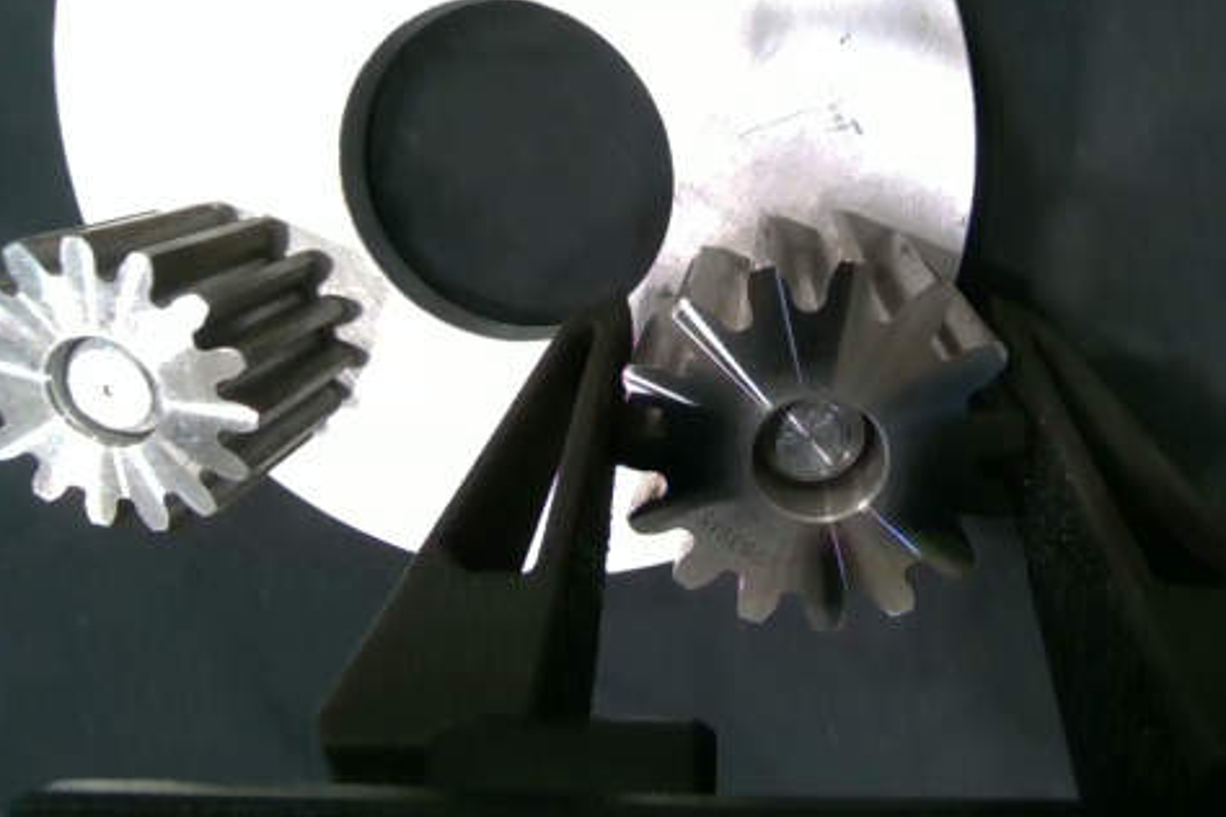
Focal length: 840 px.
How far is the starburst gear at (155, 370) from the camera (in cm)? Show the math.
Actual span ~ 4.0 cm
Opposite edges: (127, 221), (182, 510)
Apparent span = sqrt((182 - 127)**2 + (510 - 221)**2) = 294 px
Depth = focal length * actual span / apparent span = 840 * 4.0 / 294 = 11.4 cm
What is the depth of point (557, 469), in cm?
9.2
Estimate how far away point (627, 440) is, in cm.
10.3
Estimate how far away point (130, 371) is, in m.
0.108
